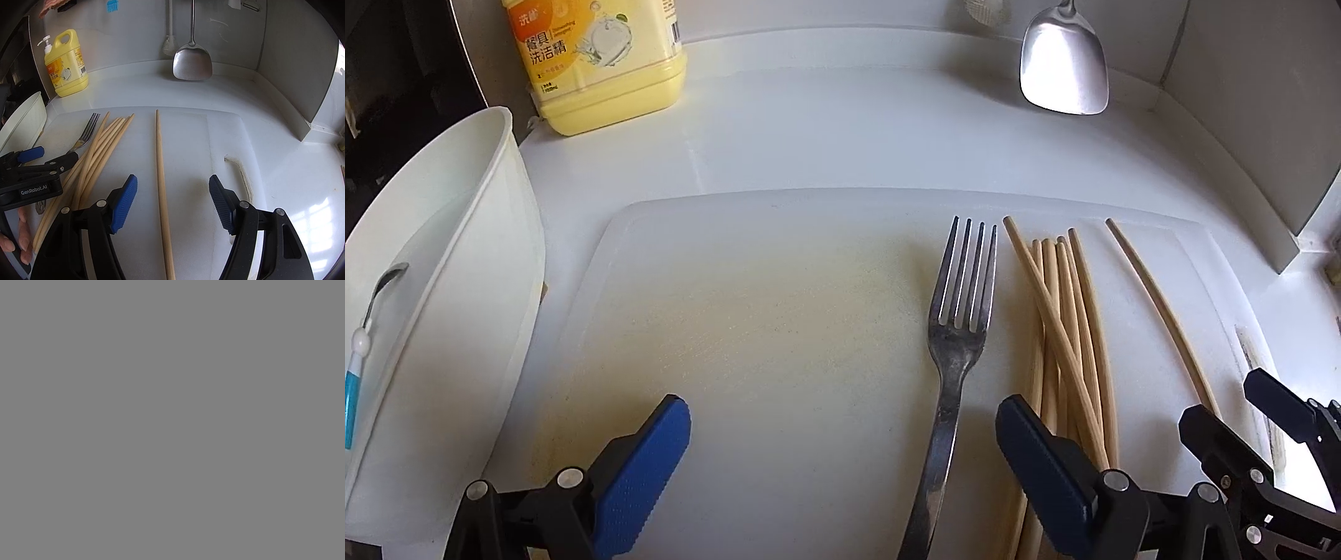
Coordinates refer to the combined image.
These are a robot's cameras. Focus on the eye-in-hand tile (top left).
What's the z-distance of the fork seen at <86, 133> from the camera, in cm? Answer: 16.6
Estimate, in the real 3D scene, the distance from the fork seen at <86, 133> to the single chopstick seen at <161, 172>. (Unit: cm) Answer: 13.1
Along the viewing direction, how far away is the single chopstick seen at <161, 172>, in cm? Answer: 12.9
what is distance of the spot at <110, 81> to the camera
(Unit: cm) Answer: 32.3
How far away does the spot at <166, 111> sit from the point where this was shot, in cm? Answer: 19.5
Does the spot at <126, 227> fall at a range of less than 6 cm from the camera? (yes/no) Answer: No
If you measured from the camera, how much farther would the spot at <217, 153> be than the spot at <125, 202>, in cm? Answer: 5.9
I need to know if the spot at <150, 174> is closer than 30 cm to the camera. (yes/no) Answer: Yes
